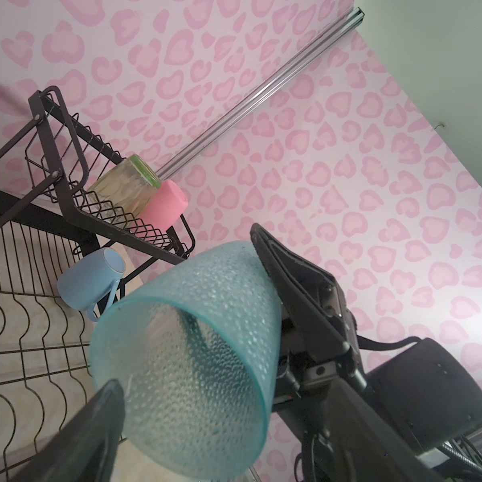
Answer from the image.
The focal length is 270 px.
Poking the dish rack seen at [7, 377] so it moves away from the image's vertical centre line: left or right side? right
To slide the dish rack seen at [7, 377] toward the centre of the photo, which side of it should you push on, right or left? left
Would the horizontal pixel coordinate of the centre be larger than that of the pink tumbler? yes
